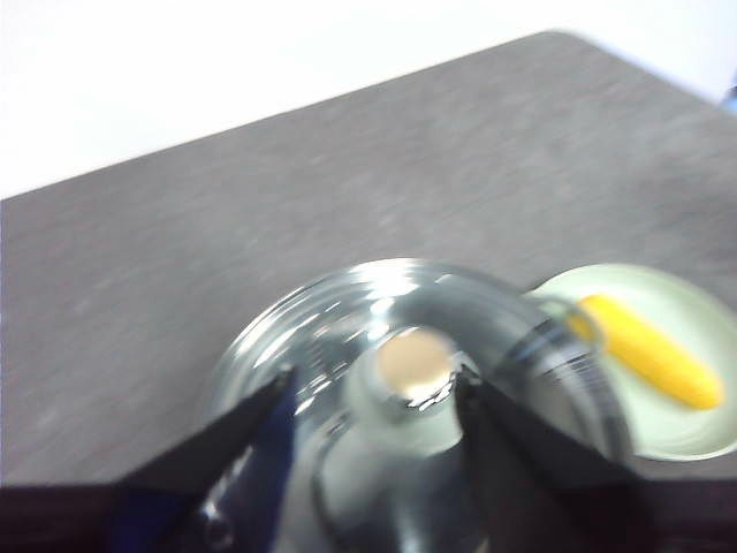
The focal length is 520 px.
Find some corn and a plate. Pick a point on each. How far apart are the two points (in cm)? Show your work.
Corn: at (636, 342), depth ≈ 46.9 cm
Plate: at (669, 431), depth ≈ 43.9 cm
Offset across the image ≈ 7.1 cm
Depth offset = 46.9 − 43.9 = 3.0 cm
Distance = √(offset across the image² + depth offset²) = √(7.1² + 3.0²) = 7.7 cm
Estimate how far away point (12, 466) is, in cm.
42.1
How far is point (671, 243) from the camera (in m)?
0.58
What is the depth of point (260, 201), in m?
0.64
